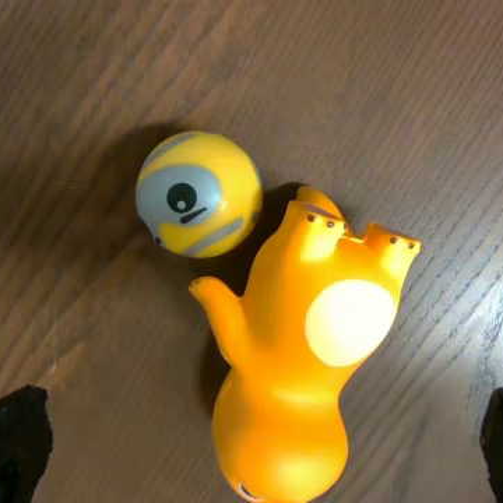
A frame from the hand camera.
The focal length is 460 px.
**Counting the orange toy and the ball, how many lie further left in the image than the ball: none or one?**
none

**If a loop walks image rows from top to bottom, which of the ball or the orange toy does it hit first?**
the ball

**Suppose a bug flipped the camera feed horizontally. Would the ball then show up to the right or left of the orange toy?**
right

